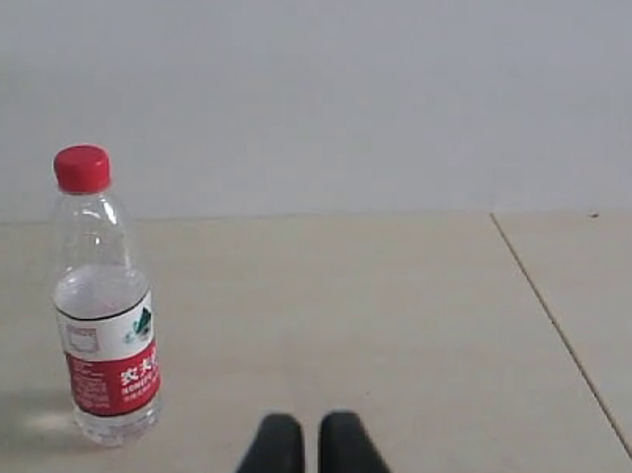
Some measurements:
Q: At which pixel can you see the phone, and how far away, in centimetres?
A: No phone in view, so I can't say.
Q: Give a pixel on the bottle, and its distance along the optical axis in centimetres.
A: 106,300, 51.6 centimeters
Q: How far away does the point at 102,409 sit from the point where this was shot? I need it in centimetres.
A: It's about 55.2 centimeters away.
